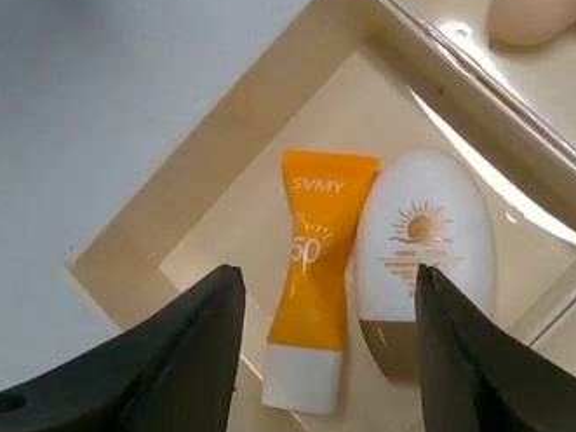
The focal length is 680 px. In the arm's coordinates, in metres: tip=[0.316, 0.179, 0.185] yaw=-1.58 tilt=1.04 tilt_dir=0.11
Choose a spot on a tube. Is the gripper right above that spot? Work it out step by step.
Tube: pixel (317, 293)
Going straight down, the gripper lands at: (407, 292)
Offset right in the image ≈ -0.039 m
Offset up in the image ≈ 0.000 m
Image right, in the arm's axes = (cos(yaw), sin(yaw)) = (cos(-1.58), sin(-1.58)) = (-0.009, -1.000)
Image up, in the arm's axes = (-sin(yaw), cos(yaw)) = (1.000, -0.009)
Move = offset right × image right + offset up × image up = -0.039 × (-0.009, -1.000) + 0.000 × (1.000, -0.009) = (0.000, 0.039) m
Goal = tip + move = (0.316, 0.179) + (0.000, 0.039) = (0.316, 0.218) m
Distance to move = √(0.000² + 0.039²) = 0.039 m
Lined up (within 0.02 m)? 0.039 ≥ 0.02, so no
